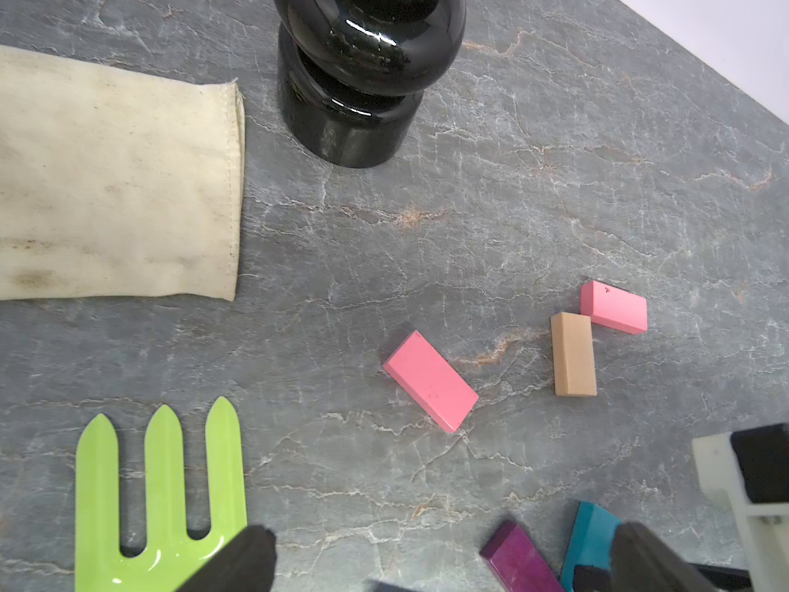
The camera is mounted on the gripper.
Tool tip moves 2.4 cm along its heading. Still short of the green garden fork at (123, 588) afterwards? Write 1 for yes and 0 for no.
1
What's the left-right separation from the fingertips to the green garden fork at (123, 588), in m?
Best guess: 0.142 m left.
